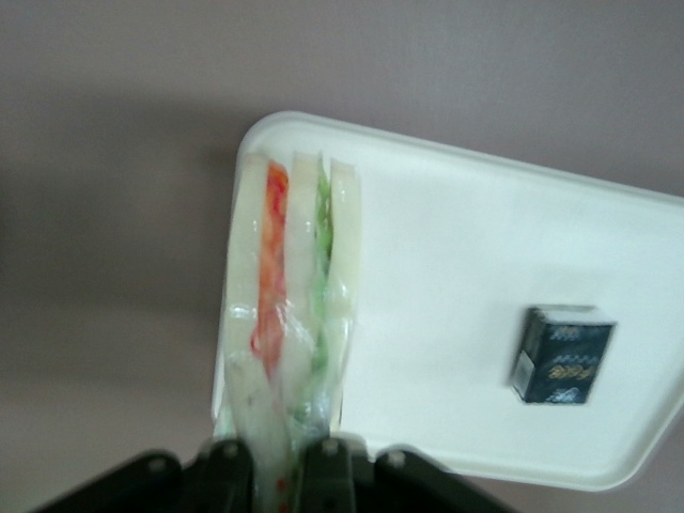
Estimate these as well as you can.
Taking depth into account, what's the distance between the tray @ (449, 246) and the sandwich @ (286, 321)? Close to 18.0 cm.
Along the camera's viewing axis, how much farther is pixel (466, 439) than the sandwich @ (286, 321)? I'd say 22.3 cm.
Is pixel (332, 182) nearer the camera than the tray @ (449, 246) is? Yes.
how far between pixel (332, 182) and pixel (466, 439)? approx 28.9 cm
